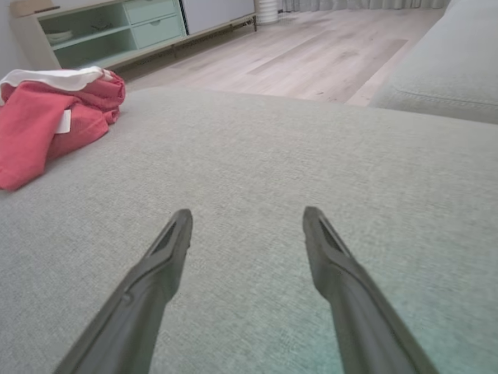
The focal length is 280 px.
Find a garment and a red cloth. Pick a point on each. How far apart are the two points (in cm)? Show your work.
Garment: at (8, 122), depth ~ 28.3 cm
Red cloth: at (25, 143), depth ~ 27.9 cm
Offset in the image plane ~ 3.2 cm
Depth offset = 28.3 - 27.9 = 0.4 cm
Distance = sqrt(offset in the image plane**2 + depth offset**2) = sqrt(3.2**2 + 0.4**2) = 3.2 cm
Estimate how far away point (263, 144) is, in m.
0.261
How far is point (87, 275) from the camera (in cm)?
17.6
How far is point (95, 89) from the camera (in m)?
0.351
